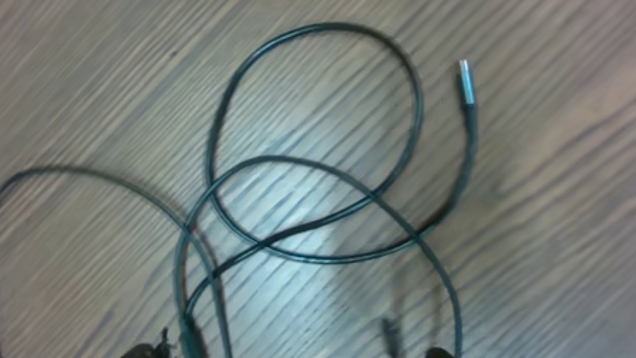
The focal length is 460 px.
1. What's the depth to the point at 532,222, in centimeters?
~29.2 cm
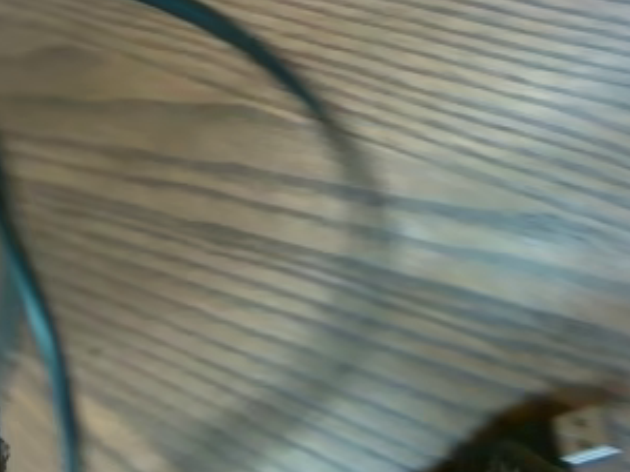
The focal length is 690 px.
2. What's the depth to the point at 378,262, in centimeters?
~20.4 cm
